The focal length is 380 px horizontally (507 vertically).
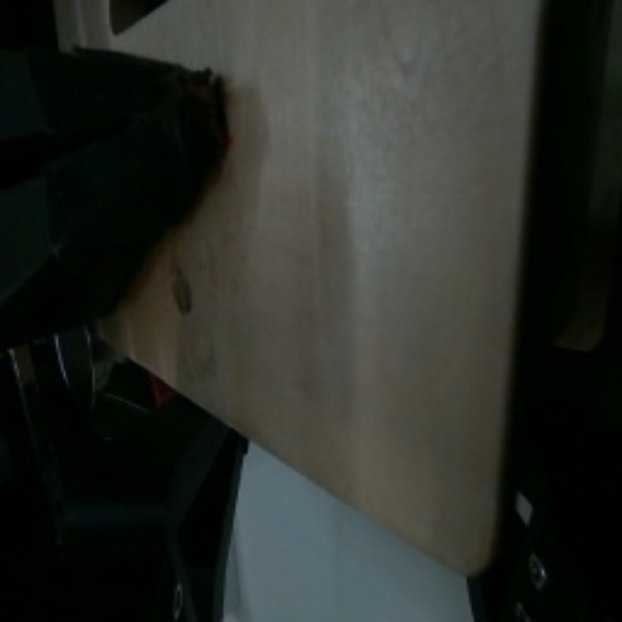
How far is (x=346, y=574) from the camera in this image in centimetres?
21.1

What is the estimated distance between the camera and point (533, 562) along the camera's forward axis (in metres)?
0.076

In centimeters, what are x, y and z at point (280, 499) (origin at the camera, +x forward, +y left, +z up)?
(24.6, 1.9, -9.1)

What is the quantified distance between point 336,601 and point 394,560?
57 millimetres

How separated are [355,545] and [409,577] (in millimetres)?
32

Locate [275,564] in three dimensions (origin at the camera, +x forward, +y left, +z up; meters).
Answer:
(0.262, 0.024, -0.131)

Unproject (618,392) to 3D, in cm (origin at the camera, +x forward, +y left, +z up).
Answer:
(11.4, -9.3, -1.8)

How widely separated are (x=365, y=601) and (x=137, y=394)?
0.630 feet

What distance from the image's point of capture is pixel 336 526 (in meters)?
0.211

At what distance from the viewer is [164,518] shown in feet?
0.228

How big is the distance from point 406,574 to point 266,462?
0.106 metres

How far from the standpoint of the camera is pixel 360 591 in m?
0.204

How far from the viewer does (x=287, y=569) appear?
25.2 centimetres

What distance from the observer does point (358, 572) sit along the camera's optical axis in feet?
0.670

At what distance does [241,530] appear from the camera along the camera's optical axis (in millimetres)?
289

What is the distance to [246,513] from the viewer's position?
28.1 centimetres

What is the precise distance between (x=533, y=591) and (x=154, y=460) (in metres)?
0.079

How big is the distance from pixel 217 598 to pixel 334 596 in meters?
0.143
